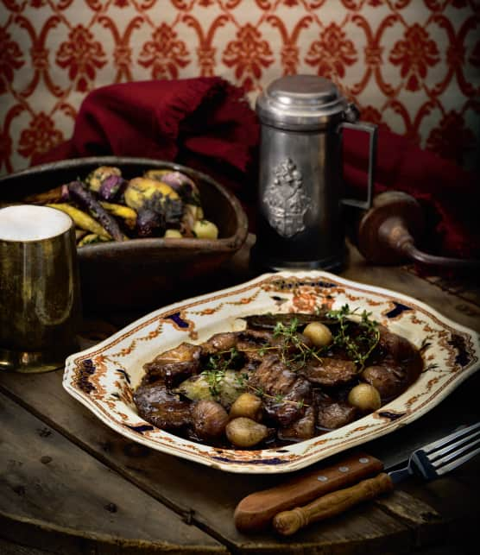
Q: the draped red cloth further from lens than the tankard lid
Reply YES or NO.
A: YES
Q: Seen from the camera, which is farther off, the spot at pixel x=171, y=146 or the spot at pixel x=59, y=444?
A: the spot at pixel x=171, y=146
Q: Depth estimate for the fresh thyme sprig at pixel x=263, y=394, please. Answer in meters. A rough figure will do.
A: 1.2 m
Q: Tell me how far it is between the draped red cloth at pixel x=232, y=149 and the table fork at pixel x=387, y=481. Answer in meters. A rough figure will do.
A: 0.6 m
Q: Which one is farther, camera-wise: the spot at pixel x=279, y=158 or the table fork?
A: the spot at pixel x=279, y=158
